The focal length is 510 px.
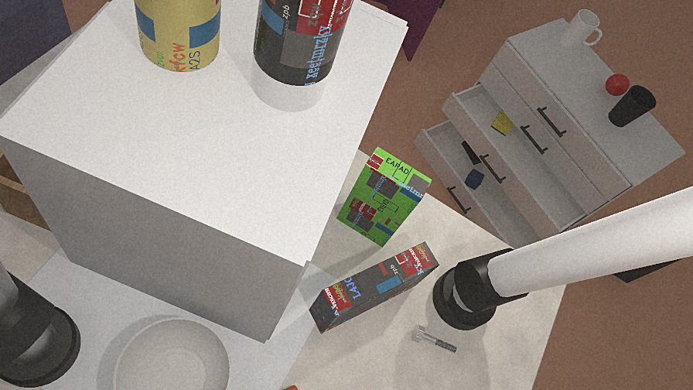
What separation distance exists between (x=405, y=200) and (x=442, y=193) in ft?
4.451

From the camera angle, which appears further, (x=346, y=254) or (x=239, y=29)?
(x=346, y=254)

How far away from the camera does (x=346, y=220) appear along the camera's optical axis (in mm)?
801

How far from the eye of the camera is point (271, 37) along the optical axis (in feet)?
1.408

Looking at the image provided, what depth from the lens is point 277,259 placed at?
1.443 feet

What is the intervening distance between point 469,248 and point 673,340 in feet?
5.210

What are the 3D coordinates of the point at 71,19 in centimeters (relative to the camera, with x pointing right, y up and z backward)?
(-104.7, 66.7, -195.8)

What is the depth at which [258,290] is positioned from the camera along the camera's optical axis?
0.523 meters

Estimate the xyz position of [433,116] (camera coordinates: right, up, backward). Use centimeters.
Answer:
(36.9, 33.3, -218.3)

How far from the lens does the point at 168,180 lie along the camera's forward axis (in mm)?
440

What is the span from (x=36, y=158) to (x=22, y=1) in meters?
0.702

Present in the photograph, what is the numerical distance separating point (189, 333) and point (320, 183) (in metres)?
0.318

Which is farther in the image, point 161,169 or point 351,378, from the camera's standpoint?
point 351,378

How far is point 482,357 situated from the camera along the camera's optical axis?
767mm

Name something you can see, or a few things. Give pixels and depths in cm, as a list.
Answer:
- bolt [431,339]: 74.2 cm
- box [383,196]: 70.5 cm

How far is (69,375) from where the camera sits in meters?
0.623

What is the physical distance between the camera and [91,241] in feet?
1.897

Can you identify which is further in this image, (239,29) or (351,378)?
(351,378)
